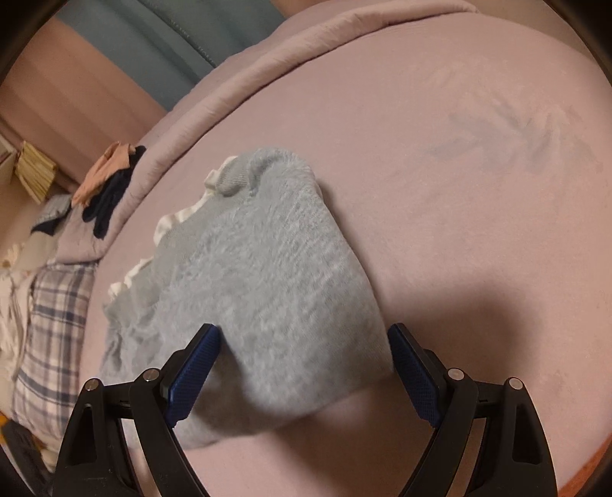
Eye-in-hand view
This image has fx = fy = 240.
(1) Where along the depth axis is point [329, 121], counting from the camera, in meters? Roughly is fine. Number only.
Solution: 0.22
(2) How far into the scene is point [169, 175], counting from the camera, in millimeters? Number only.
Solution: 507
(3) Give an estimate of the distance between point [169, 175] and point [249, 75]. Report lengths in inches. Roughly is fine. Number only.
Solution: 13
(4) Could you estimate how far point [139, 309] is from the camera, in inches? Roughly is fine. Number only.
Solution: 8
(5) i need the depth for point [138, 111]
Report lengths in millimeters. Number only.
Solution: 887
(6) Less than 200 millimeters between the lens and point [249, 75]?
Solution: Nope.
